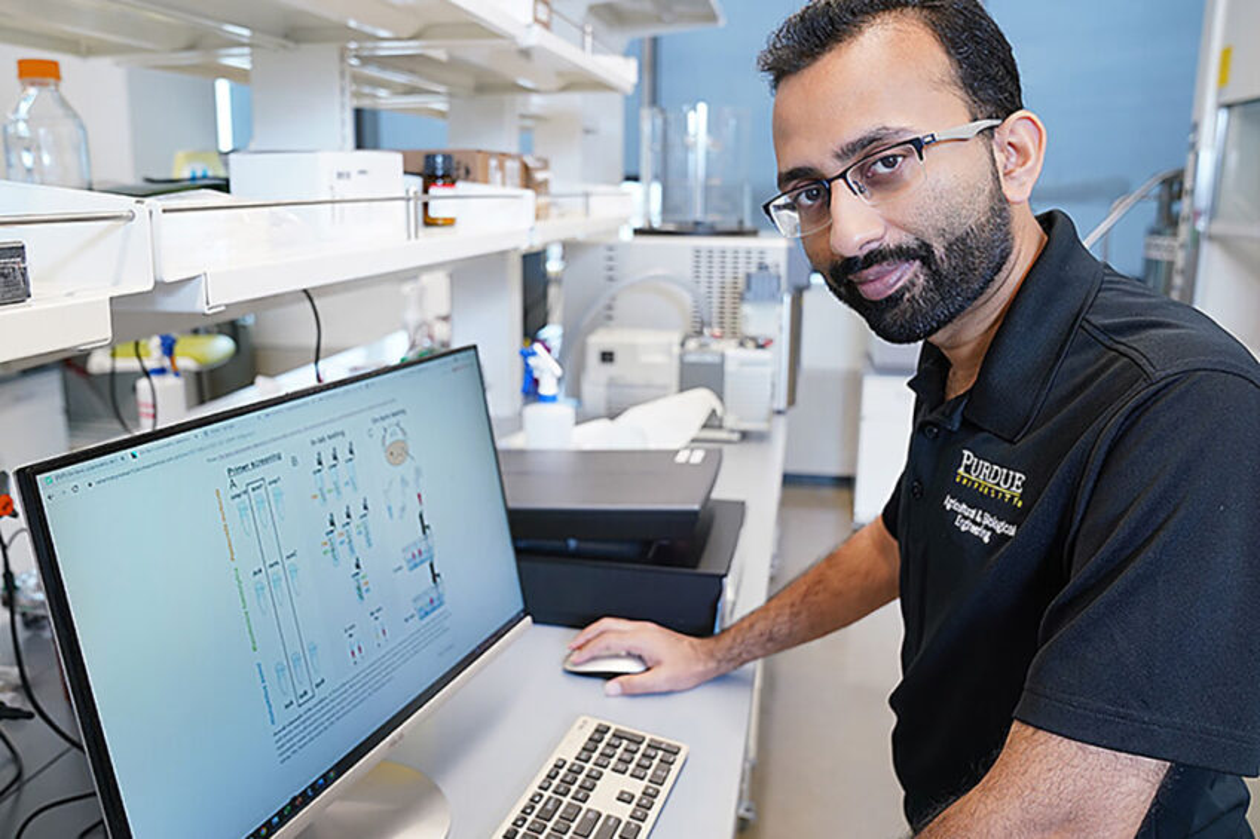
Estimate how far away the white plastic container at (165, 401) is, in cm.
199.4
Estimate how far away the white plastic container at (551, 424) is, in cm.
173.2
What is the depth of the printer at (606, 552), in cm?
131.4
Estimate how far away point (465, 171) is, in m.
1.713
